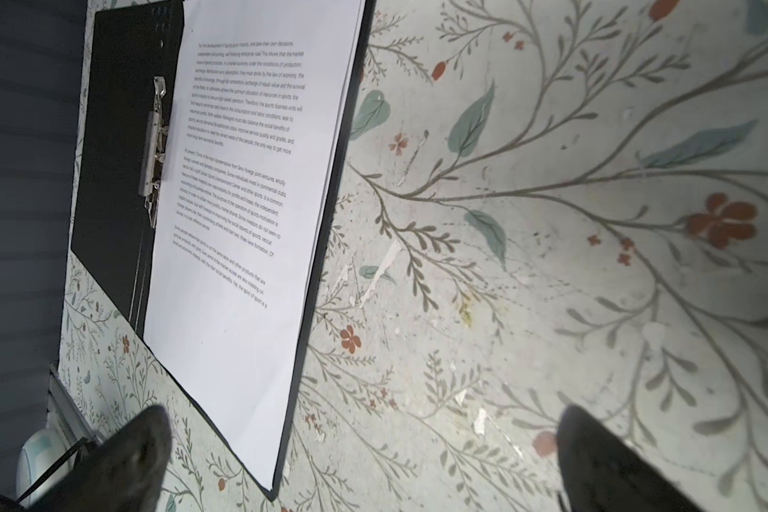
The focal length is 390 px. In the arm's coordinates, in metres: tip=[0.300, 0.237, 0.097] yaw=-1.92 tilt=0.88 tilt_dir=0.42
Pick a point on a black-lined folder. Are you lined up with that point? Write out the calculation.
Black-lined folder: pixel (225, 77)
Spot straight below the gripper: (497, 356)
Gap right in the picture ~ -0.203 m
Gap up in the picture ~ 0.169 m
Picture right, in the arm's axes = (cos(yaw), sin(yaw)) = (cos(-1.92), sin(-1.92)) = (-0.342, -0.940)
Picture up, in the arm's axes = (-sin(yaw), cos(yaw)) = (0.940, -0.342)
Move = gap right * picture right + gap up * picture up = -0.203 * (-0.342, -0.940) + 0.169 * (0.940, -0.342) = (0.228, 0.133) m
Target = tip + move = (0.300, 0.237) + (0.228, 0.133) = (0.528, 0.370) m
Distance to move = sqrt(0.228**2 + 0.133**2) = 0.264 m
Lined up (within 0.02 m)? 0.264 >= 0.02, so no
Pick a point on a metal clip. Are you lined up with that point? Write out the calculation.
Metal clip: pixel (156, 132)
Spot straight below the gripper: (497, 356)
Gap right in the picture ~ -0.286 m
Gap up in the picture ~ 0.141 m
Picture right, in the arm's axes = (cos(yaw), sin(yaw)) = (cos(-1.92), sin(-1.92)) = (-0.342, -0.940)
Picture up, in the arm's axes = (-sin(yaw), cos(yaw)) = (0.940, -0.342)
Move = gap right * picture right + gap up * picture up = -0.286 * (-0.342, -0.940) + 0.141 * (0.940, -0.342) = (0.230, 0.221) m
Target = tip + move = (0.300, 0.237) + (0.230, 0.221) = (0.530, 0.458) m
Distance to move = sqrt(0.230**2 + 0.221**2) = 0.319 m
Lined up (within 0.02 m)? 0.319 >= 0.02, so no
